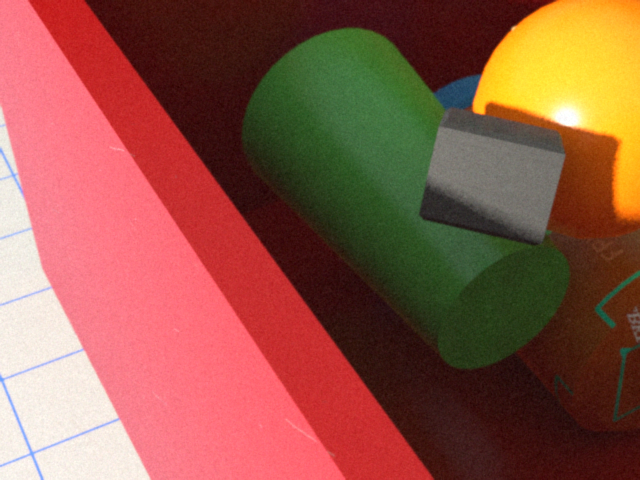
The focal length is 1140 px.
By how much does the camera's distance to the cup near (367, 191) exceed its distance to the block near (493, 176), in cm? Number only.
7.3
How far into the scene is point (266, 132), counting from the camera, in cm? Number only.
38.5
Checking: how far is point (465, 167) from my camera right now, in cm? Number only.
27.9
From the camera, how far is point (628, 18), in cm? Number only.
30.4
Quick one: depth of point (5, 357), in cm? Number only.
42.8
